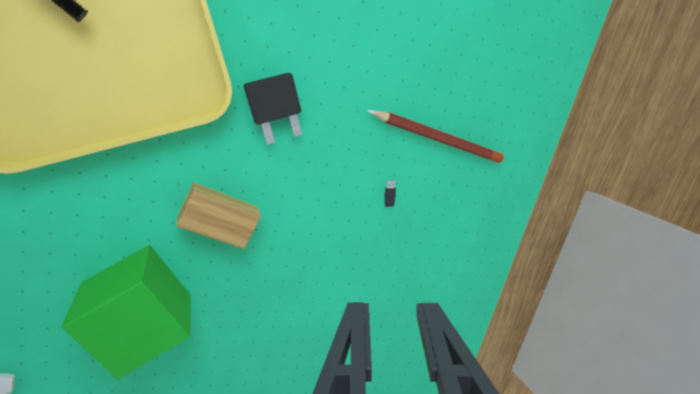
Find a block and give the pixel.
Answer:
(218, 216)

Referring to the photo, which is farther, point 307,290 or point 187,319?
point 307,290

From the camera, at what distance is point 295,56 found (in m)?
0.32

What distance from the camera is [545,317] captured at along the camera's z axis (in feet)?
5.19

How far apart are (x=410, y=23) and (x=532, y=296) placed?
1.50 meters

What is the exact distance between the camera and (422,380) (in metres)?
0.49

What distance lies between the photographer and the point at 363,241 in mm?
396

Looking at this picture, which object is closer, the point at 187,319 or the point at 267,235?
the point at 187,319

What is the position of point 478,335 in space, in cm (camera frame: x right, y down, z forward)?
(15.0, 16.2, 49.4)

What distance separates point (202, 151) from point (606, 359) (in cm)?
149.3

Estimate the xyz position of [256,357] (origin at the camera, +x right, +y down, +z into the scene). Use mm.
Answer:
(-89, 152, 402)

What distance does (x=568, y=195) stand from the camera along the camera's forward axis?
4.822ft

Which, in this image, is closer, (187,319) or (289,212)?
(187,319)

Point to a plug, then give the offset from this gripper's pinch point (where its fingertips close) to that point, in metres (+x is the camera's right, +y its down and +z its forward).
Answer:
(273, 103), offset (-0.068, -0.101, 0.193)

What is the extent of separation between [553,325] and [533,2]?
145.9 centimetres

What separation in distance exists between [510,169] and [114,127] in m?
0.35

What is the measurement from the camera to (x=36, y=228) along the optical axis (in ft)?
0.99

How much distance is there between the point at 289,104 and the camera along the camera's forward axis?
316mm

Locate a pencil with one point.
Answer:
(438, 136)

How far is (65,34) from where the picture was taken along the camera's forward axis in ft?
0.87

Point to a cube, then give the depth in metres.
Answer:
(130, 313), 0.286 metres
